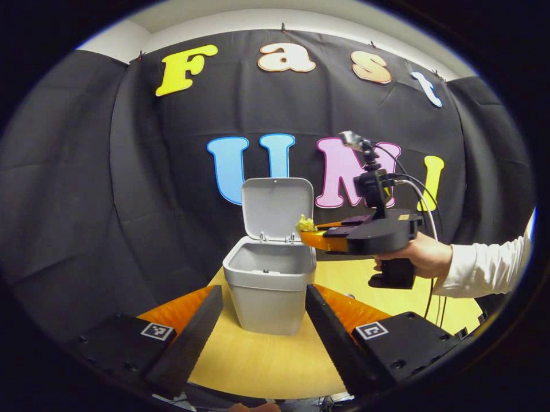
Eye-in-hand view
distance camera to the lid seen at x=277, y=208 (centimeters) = 50.8
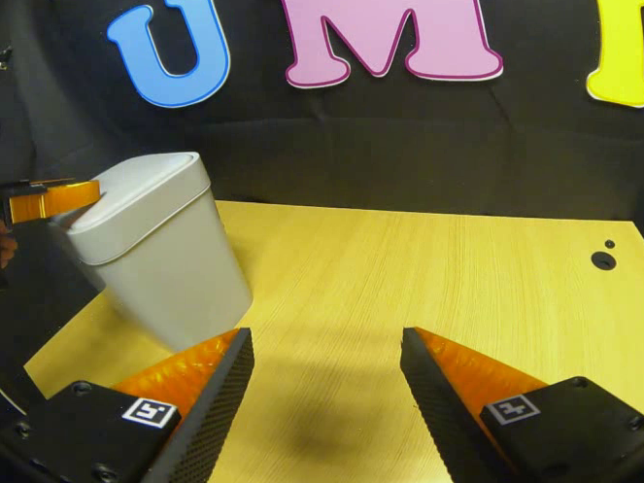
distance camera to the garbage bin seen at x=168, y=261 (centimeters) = 35.3
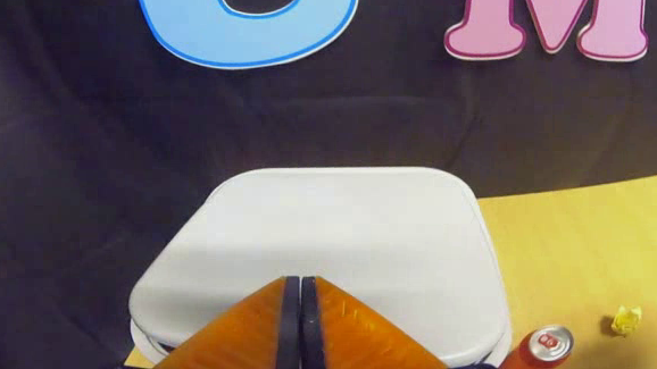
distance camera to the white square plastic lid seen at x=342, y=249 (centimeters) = 21.4
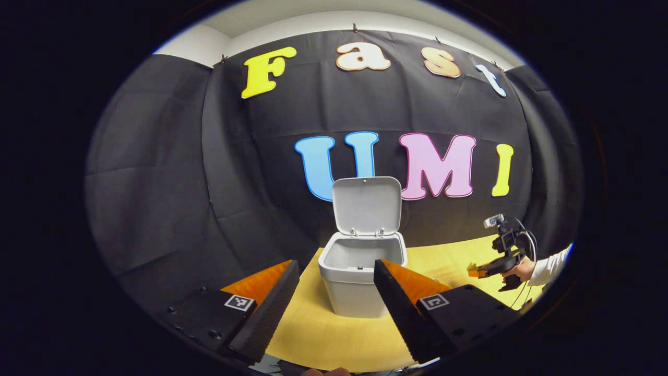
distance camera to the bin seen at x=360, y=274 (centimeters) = 32.3
